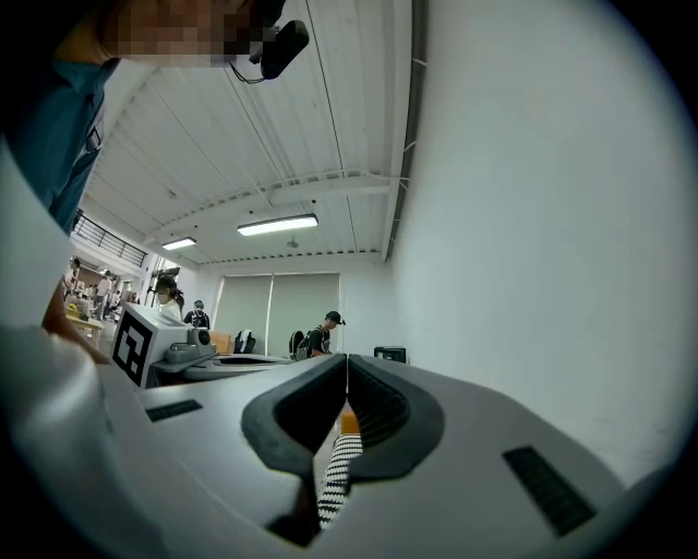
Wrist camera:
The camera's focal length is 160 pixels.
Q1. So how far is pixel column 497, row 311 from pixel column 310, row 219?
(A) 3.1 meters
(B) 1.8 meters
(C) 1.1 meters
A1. (B)

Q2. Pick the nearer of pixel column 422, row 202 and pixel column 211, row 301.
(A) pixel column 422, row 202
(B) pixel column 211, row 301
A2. (A)

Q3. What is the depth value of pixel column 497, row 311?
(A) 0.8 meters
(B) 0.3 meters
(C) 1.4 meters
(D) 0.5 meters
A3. (D)

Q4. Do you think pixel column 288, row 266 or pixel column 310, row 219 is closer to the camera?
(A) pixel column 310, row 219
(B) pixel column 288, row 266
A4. (A)

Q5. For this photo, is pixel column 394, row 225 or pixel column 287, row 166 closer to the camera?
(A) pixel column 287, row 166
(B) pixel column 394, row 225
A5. (A)

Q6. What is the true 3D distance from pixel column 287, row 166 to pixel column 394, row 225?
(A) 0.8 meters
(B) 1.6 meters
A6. (B)

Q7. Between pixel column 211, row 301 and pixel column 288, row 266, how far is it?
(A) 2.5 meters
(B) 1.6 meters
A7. (A)

